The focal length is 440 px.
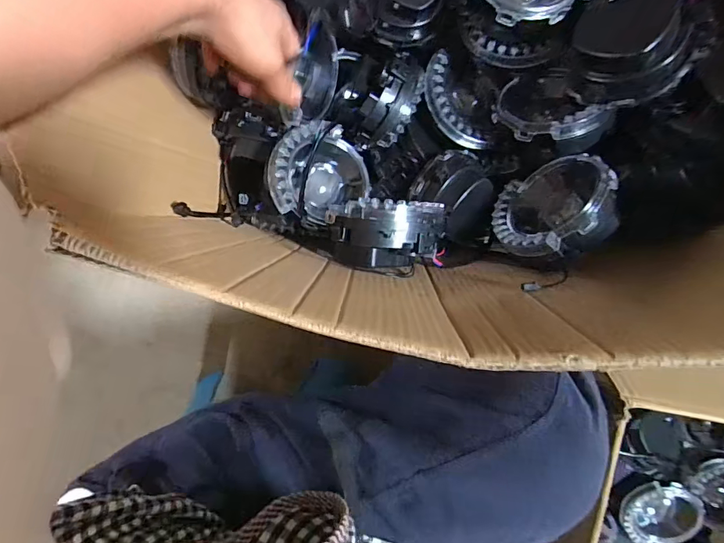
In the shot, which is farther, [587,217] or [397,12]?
[397,12]

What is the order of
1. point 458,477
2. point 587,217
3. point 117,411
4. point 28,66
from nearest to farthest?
1. point 28,66
2. point 458,477
3. point 587,217
4. point 117,411

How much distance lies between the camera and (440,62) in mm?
483

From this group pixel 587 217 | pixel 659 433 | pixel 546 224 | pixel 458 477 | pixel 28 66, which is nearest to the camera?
pixel 28 66

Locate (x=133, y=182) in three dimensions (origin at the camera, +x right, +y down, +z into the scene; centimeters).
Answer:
(-17.9, -6.9, 34.9)

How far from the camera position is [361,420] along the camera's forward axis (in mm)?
332

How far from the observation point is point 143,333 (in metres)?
0.801

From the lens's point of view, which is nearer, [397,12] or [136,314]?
[397,12]

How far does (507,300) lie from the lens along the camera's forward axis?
34.9 centimetres

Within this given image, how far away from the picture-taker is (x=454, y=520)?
28.9cm

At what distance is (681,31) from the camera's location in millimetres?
360

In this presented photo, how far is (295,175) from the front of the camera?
48.7 centimetres

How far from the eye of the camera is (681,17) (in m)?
0.360

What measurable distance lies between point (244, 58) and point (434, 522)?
0.353 metres

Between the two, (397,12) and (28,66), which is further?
(397,12)

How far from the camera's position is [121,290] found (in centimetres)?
78.3

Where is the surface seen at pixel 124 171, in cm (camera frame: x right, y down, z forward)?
(-18.2, -7.6, 34.2)

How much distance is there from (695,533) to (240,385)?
0.764 meters

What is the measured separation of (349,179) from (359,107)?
0.100m

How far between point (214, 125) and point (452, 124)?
28.3 centimetres

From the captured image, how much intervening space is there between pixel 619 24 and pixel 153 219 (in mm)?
429

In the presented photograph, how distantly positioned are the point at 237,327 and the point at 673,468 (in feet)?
2.444

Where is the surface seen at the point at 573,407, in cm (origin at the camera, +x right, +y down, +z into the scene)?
(14.8, 9.5, 30.6)
